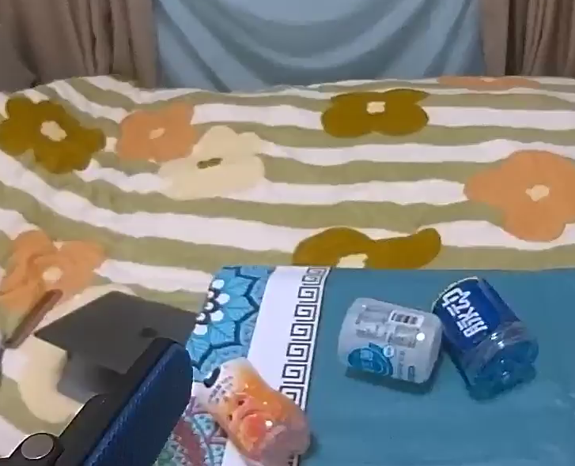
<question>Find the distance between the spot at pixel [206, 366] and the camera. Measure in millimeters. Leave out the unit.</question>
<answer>453</answer>
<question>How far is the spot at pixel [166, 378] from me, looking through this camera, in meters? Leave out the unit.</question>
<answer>0.102</answer>
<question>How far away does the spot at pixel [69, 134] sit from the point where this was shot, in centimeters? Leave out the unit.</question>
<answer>119.2</answer>
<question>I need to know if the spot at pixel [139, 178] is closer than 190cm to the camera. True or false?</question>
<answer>True.</answer>
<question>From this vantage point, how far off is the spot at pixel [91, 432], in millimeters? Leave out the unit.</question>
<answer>80</answer>
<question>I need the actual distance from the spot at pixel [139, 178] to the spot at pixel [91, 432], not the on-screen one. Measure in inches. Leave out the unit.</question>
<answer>43.2</answer>
